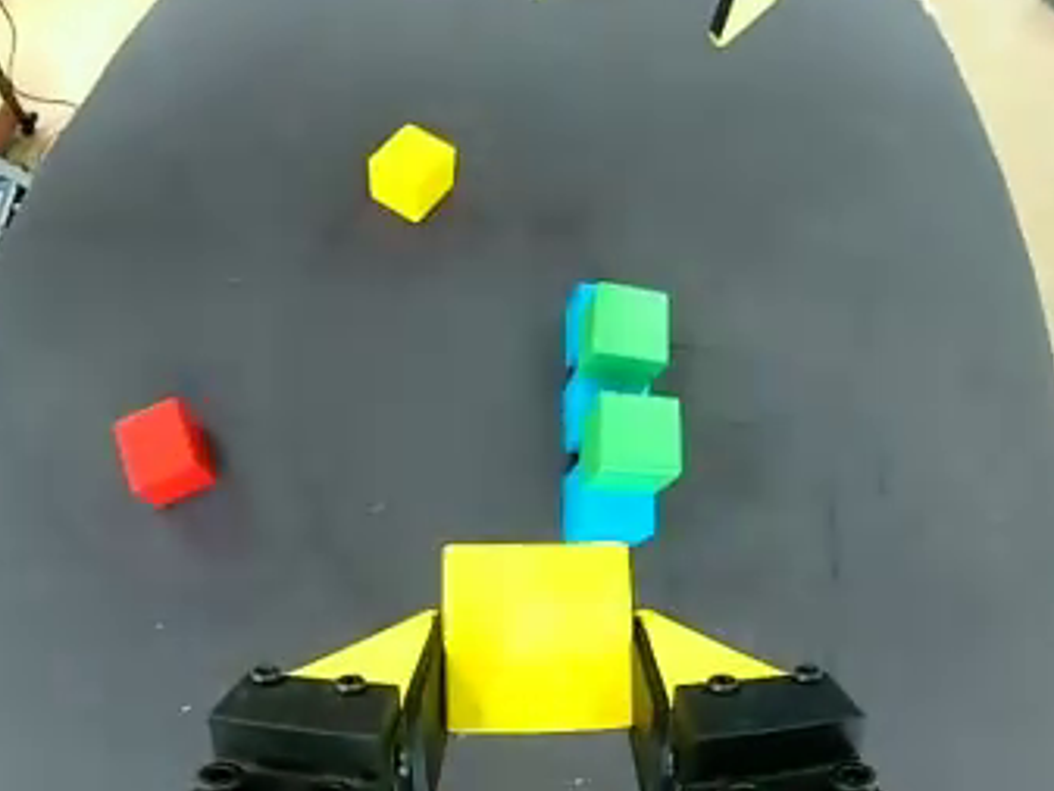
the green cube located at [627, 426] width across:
3.5 cm
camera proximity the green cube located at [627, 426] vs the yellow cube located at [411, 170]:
the green cube
